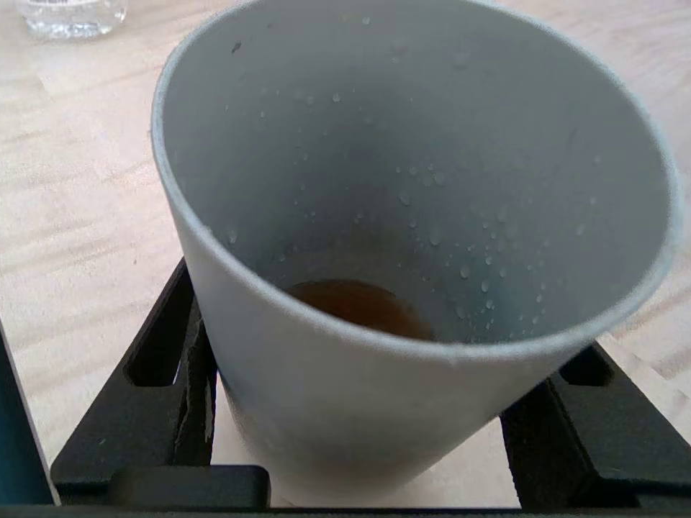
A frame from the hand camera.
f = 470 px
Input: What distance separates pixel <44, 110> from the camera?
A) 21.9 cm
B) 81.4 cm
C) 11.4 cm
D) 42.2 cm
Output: A) 21.9 cm
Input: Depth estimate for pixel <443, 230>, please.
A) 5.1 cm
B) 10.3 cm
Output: B) 10.3 cm
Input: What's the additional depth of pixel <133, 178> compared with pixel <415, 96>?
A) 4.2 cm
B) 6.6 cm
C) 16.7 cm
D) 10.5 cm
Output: D) 10.5 cm
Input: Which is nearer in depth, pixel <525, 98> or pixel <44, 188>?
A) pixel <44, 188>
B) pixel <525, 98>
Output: B) pixel <525, 98>
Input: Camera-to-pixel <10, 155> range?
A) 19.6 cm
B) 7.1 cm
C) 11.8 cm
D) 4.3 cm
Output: A) 19.6 cm
